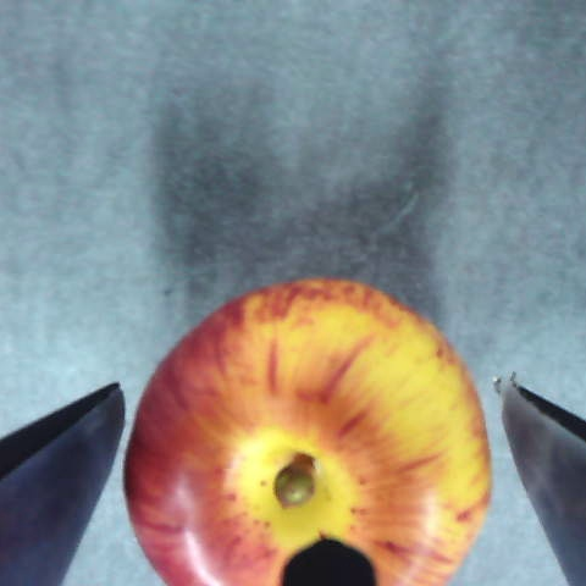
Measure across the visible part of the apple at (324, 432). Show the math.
Real size ~ 6.6 cm
Opposite edges: (132, 432), (486, 432)
Apparent size = 486 - 132 = 354 px
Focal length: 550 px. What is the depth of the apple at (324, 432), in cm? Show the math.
Distance = focal length * real size / apparent size = 550 * 6.6 / 354 = 10.3 cm
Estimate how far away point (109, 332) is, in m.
0.156
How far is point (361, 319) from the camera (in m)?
0.099
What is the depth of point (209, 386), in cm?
9.7
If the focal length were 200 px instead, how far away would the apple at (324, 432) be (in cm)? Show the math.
Distance = focal length * real size / apparent size = 200 * 6.6 / 354 = 3.7 cm
